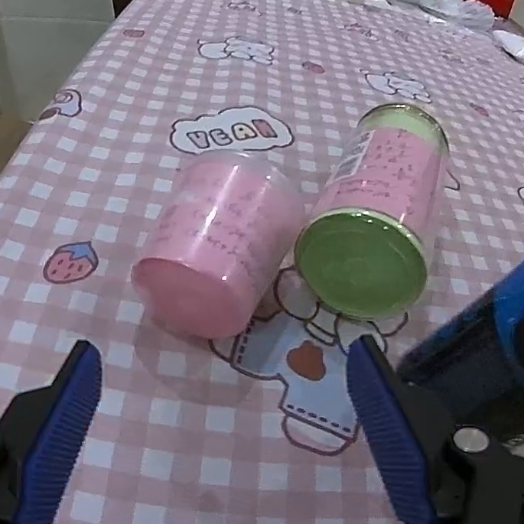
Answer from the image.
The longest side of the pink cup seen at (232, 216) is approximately 9.0 centimetres.
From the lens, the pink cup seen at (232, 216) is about 20.1 centimetres away.
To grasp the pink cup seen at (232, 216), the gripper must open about 5.6 centimetres.
